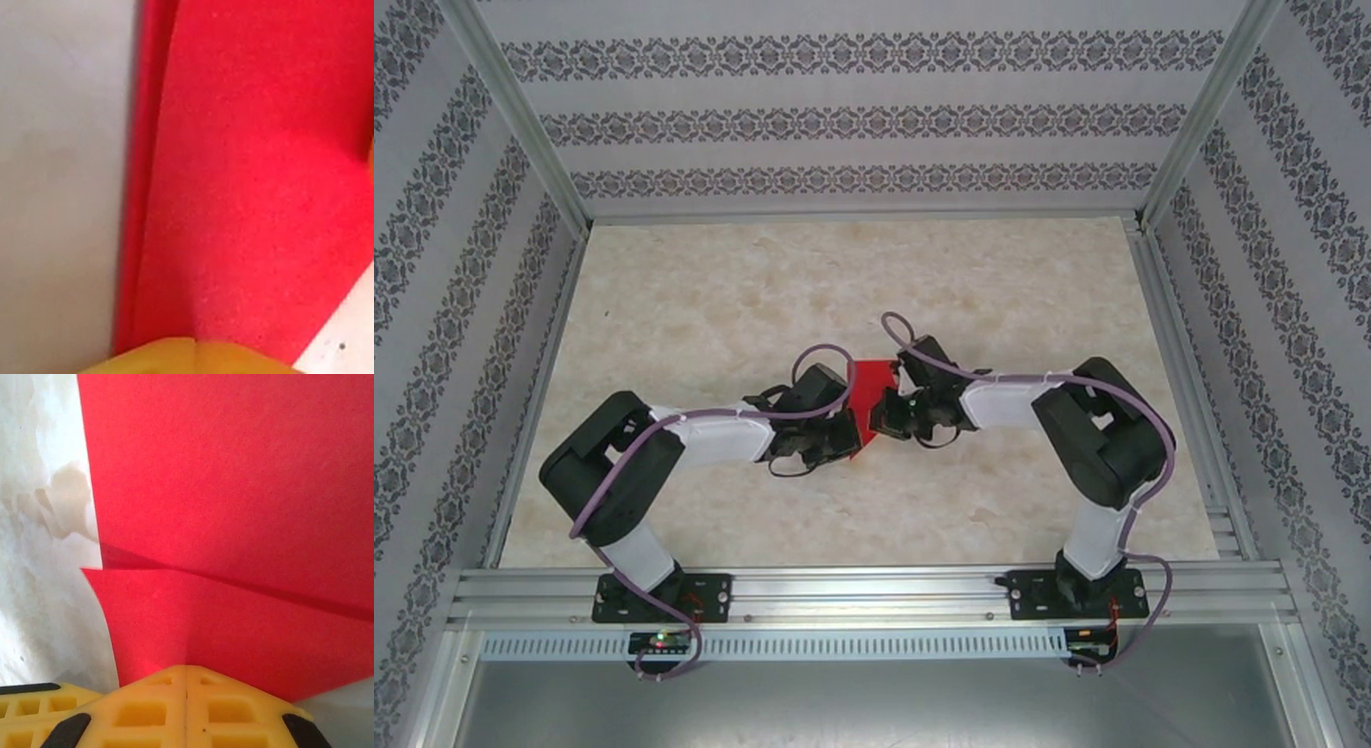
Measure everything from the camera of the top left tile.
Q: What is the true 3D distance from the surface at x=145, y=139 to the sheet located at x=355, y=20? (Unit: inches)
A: Best guess: 1.2 in.
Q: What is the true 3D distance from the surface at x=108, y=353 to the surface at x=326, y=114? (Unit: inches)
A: Best guess: 1.5 in.
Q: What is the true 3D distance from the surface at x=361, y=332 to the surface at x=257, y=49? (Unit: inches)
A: Best guess: 1.9 in.
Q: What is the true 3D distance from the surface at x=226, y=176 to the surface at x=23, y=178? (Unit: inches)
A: Best guess: 1.0 in.
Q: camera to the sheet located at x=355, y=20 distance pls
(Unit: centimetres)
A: The camera is 9.2 cm from the sheet located at x=355, y=20.
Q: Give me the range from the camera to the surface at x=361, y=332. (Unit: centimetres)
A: Roughly 11.4 cm.
